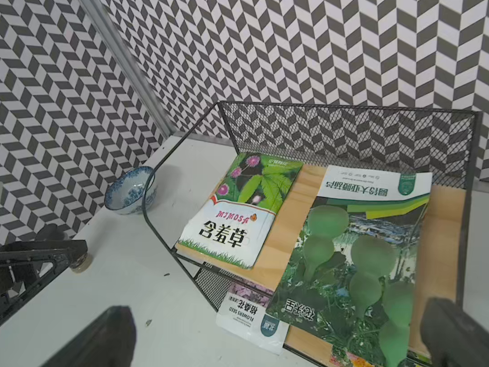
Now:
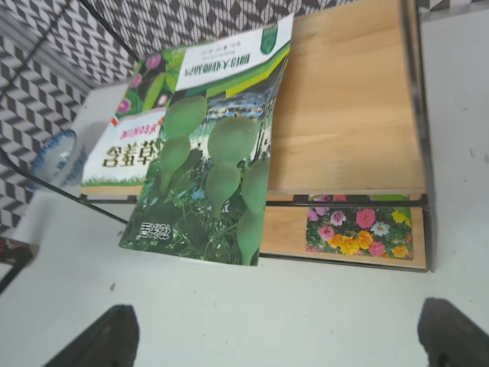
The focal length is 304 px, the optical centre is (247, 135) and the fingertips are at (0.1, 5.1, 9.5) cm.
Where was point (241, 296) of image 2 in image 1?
out of view
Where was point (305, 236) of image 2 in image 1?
[332, 347]
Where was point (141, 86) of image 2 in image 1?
[240, 178]
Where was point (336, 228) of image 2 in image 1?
[362, 353]
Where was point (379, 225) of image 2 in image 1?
[402, 366]
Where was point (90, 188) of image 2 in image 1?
[184, 247]
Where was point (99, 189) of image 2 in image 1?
[190, 250]
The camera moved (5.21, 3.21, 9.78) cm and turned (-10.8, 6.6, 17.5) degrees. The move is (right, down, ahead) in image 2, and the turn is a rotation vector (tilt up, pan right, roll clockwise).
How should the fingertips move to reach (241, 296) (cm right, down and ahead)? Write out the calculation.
In image 1: out of view, so can't triangulate
Estimated depth ≈ 33.5 cm
Right of the camera ≈ -0.7 cm
Down from the camera ≈ 16.6 cm
Offset = (right, down, depth) − fingertips = (-0.7, 16.6, 33.5) − (0.1, 5.1, 9.5) = (-0.8, 11.5, 24.0) cm
Would closing now pinch that exact spot? no
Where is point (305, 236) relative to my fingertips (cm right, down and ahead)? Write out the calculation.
In image 1: (332, 347)
Lens distortion: small, but non-square pixels can throw off triangulation
Estimated depth ≈ 33.1 cm
Right of the camera ≈ 6.4 cm
Down from the camera ≈ 10.3 cm
Offset = (right, down, depth) − fingertips = (6.4, 10.3, 33.1) − (0.1, 5.1, 9.5) = (6.3, 5.2, 23.6) cm
Would closing now pinch that exact spot? no
